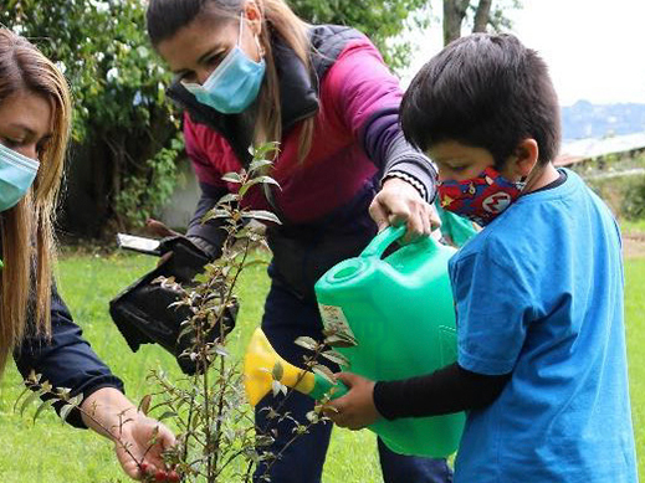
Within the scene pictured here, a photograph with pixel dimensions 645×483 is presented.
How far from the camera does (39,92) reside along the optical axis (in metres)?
2.14

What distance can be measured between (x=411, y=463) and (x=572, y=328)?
2.99 ft

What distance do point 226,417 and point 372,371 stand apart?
0.26 metres

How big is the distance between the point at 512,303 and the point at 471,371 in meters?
0.14

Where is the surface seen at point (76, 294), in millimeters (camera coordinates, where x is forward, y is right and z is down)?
(9227, -1642, 357)

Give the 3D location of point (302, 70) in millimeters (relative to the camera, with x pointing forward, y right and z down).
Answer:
(2658, -38, -329)

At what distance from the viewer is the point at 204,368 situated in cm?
213

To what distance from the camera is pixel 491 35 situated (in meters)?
2.10

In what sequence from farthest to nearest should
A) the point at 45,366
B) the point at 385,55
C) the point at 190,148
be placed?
the point at 385,55
the point at 190,148
the point at 45,366

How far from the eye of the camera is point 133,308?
8.86 ft

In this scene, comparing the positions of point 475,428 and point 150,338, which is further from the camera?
point 150,338

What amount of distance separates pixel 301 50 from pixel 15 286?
752 mm

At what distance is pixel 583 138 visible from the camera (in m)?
32.4

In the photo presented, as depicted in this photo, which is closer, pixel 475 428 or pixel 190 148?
pixel 475 428

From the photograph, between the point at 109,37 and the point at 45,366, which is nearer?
the point at 45,366

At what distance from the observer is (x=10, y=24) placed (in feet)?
21.7

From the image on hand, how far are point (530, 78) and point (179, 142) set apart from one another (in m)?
11.6

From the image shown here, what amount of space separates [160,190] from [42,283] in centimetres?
1195

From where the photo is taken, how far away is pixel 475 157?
2.05 m

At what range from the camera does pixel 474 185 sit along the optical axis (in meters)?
2.07

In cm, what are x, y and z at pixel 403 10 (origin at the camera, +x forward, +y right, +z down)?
(1393, 81, -233)

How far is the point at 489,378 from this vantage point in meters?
2.02

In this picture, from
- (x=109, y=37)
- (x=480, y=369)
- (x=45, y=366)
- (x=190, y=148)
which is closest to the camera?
(x=480, y=369)
